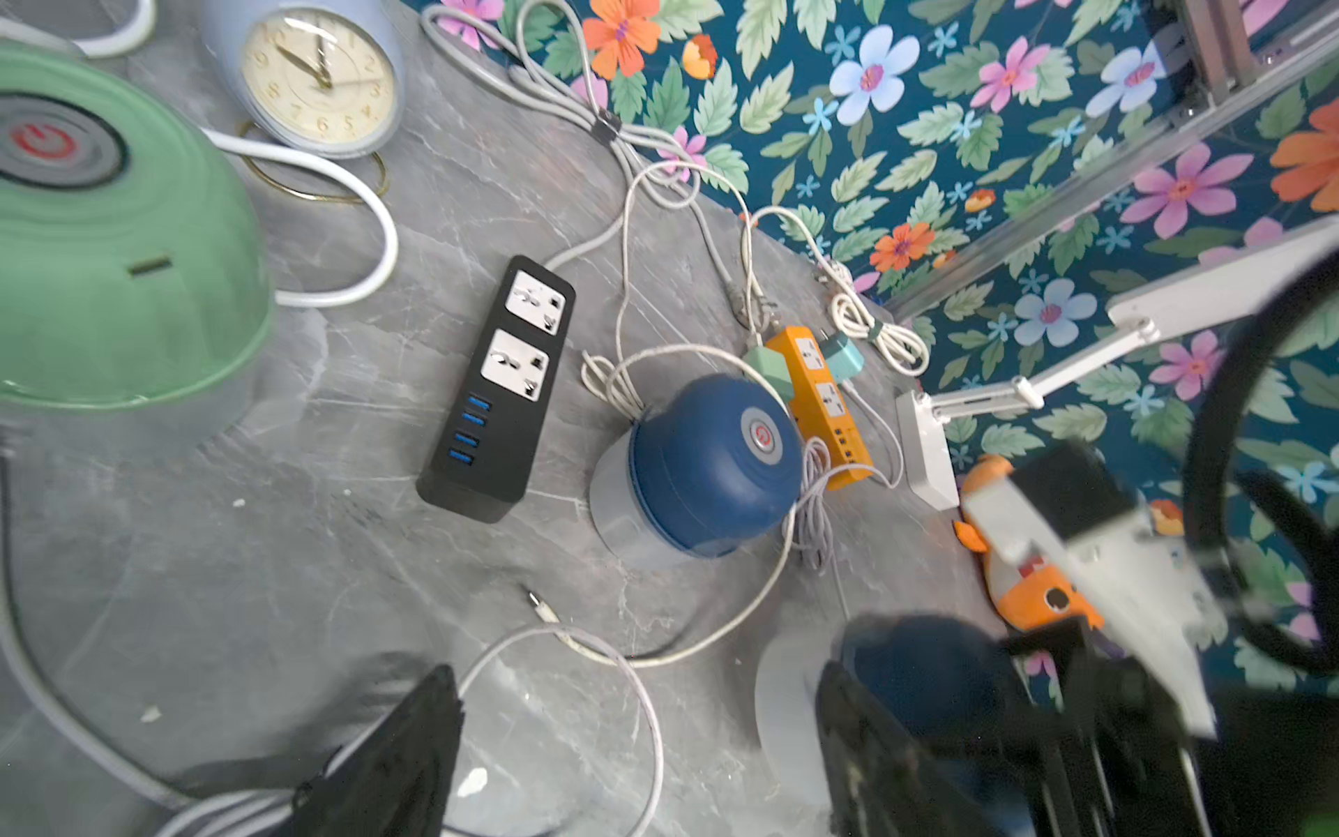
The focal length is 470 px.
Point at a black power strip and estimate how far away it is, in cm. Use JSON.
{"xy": [476, 475], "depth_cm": 23.2}
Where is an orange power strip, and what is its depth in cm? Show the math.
Position in the image: (820, 411)
Opposite edges: (783, 330), (843, 463)
Size in pixels = sqrt((843 - 783)^2 + (463 - 330)^2) = 146 px
Physical size ≈ 13.6 cm
Depth = focal length * physical size / size in pixels = 470 * 13.6 / 146 = 43.8 cm
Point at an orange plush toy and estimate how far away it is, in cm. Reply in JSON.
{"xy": [1034, 597], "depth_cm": 51.8}
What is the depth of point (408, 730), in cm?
7.5
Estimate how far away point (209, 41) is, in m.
0.219
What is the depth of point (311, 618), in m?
0.197
